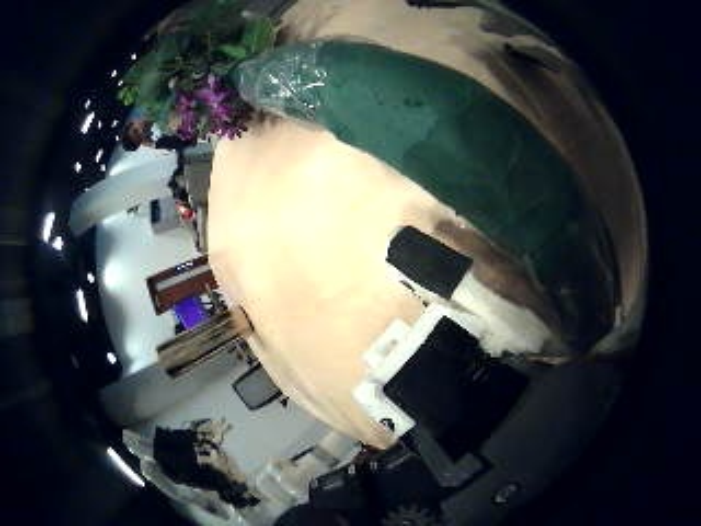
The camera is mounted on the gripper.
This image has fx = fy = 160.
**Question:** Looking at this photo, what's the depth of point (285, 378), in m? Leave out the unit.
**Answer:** 0.418

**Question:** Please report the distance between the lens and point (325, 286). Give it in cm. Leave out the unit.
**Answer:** 14.4

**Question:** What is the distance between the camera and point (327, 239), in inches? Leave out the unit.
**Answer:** 4.9

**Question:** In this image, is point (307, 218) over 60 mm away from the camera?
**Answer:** Yes.

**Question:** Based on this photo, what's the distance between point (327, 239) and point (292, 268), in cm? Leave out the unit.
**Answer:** 6.6

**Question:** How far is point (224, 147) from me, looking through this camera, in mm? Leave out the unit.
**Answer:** 208

